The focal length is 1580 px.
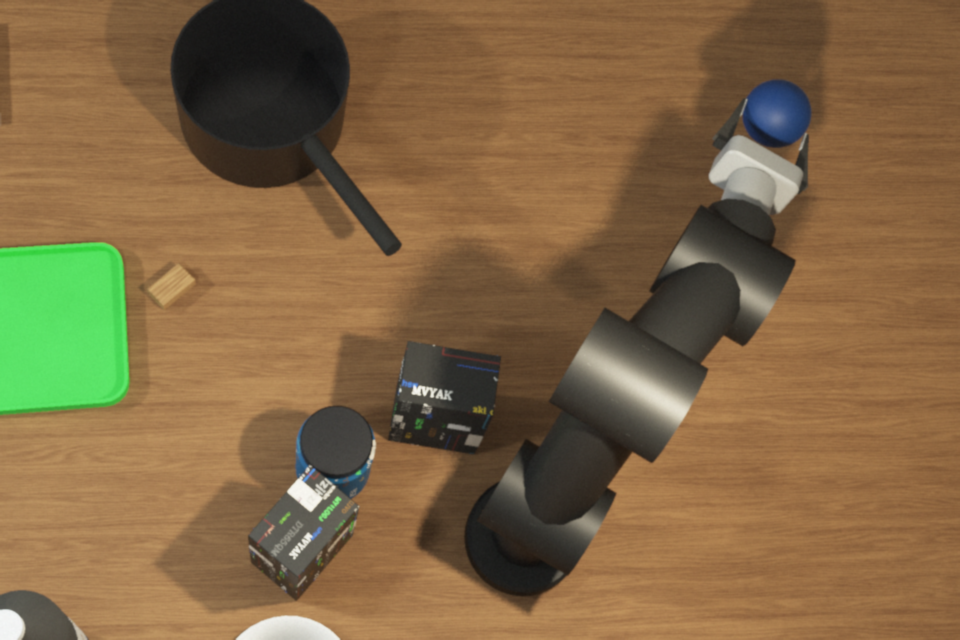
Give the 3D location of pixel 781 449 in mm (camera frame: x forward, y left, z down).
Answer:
(1821, -348, 150)

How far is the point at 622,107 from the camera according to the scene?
1935 mm

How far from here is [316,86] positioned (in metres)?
1.890

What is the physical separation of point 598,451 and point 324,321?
19.44 inches

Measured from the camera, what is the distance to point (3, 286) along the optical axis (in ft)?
5.802

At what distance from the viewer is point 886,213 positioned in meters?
1.932

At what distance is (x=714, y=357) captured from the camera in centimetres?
184.6

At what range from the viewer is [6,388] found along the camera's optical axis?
68.23 inches

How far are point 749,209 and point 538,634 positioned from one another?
52.6cm

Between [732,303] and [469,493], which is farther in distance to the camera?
[469,493]

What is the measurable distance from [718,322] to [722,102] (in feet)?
1.904

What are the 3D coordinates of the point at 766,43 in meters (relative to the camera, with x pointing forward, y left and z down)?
(1.987, -0.361, -0.349)

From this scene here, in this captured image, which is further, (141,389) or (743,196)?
(141,389)

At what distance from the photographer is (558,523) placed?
1.533m

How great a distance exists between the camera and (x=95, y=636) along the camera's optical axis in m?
1.665

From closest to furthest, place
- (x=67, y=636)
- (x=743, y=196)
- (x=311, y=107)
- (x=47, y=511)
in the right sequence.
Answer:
(x=67, y=636) < (x=743, y=196) < (x=47, y=511) < (x=311, y=107)

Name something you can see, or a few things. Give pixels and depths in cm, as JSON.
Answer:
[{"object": "ball", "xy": [777, 113], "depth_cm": 164.4}, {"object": "block", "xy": [171, 286], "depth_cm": 177.5}]

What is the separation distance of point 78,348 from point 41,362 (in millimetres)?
43
